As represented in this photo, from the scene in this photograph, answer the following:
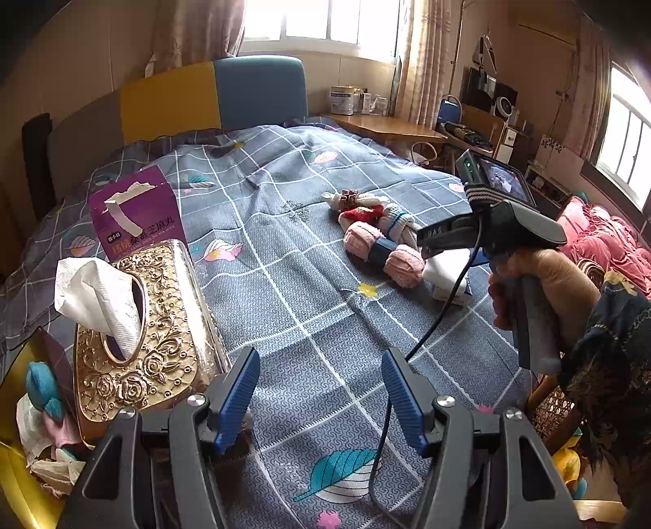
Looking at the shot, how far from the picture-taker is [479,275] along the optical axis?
345 mm

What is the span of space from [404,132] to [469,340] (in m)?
1.026

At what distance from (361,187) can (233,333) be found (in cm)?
40.9

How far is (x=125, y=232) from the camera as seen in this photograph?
20.5cm

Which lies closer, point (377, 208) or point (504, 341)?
point (504, 341)

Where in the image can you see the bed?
(309,284)

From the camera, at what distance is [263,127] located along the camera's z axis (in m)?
0.686

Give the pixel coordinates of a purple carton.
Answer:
(134, 215)

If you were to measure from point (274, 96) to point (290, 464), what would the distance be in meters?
1.100

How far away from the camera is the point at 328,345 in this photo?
0.837 ft

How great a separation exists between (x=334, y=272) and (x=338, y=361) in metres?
0.126

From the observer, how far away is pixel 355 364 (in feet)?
0.785

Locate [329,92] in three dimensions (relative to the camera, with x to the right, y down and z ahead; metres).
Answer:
(0.055, -1.086, 1.118)

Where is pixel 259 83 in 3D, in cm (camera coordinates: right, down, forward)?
(-23.4, -78.3, 72.4)

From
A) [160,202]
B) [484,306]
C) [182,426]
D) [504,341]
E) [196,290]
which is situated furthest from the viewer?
[484,306]

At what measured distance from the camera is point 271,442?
180 millimetres

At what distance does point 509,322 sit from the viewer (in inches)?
6.45

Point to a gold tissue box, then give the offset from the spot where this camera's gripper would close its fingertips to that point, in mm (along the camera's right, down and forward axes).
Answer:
(146, 327), offset (-113, -6, 2)

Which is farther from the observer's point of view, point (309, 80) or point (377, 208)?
point (309, 80)

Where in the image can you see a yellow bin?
(22, 469)

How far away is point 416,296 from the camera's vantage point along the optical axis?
309 mm
